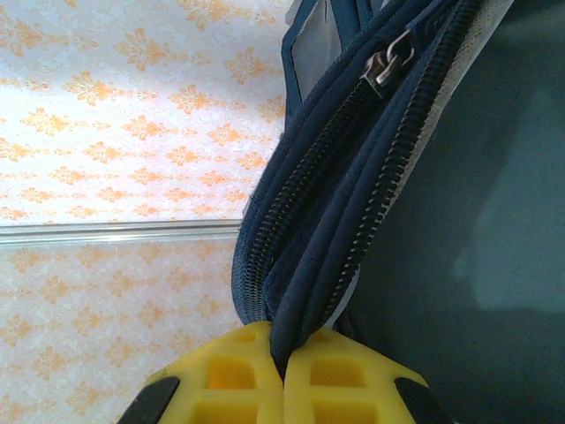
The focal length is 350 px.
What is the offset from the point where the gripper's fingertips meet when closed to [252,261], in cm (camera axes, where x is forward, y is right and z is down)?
(0.8, -1.0, -2.0)

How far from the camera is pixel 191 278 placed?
80.9 centimetres

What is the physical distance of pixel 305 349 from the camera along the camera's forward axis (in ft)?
0.241

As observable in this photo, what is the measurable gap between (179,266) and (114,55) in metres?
0.525

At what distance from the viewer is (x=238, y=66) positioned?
43.8 cm

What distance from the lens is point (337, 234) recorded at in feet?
0.250

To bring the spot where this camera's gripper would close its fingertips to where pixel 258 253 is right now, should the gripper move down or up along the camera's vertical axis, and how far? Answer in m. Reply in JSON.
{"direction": "up", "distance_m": 0.022}

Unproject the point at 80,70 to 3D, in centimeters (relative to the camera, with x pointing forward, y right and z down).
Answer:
(40.2, -24.1, -16.3)

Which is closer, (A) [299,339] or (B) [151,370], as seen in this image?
(A) [299,339]

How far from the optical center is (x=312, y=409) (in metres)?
0.055

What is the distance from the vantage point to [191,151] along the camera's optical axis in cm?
58.8

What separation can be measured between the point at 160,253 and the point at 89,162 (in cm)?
30.5

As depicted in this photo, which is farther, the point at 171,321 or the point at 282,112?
the point at 171,321

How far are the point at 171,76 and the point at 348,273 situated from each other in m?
0.432

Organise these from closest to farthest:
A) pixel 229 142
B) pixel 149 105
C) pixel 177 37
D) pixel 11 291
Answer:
pixel 177 37 → pixel 149 105 → pixel 229 142 → pixel 11 291

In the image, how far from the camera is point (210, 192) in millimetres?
728

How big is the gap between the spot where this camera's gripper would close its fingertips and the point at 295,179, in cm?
4.4

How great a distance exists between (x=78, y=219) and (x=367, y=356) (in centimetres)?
80.7

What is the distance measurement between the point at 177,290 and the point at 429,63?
794mm

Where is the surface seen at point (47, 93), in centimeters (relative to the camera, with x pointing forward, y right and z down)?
(42.4, -29.6, -14.4)

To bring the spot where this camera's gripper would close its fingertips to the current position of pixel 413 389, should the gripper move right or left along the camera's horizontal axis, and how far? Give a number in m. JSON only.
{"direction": "right", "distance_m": 0.022}

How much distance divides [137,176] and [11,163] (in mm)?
183

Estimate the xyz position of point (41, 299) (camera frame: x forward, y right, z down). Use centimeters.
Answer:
(68.9, -49.3, 18.3)

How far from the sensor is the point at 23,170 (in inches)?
21.68

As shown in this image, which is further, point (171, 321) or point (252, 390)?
point (171, 321)

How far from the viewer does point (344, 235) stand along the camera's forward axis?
0.075 m

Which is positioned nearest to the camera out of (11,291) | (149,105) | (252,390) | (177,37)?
(252,390)
